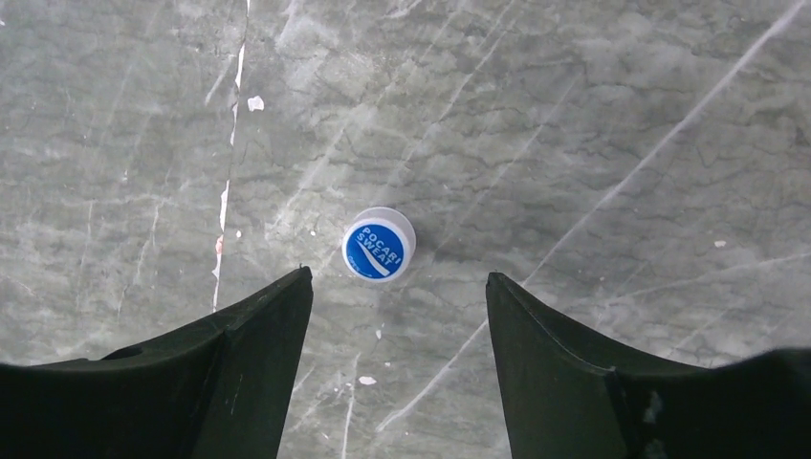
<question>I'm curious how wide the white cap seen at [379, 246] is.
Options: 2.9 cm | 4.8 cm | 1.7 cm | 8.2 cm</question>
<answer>2.9 cm</answer>
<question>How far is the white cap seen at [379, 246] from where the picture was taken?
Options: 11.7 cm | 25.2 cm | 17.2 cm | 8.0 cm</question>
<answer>17.2 cm</answer>
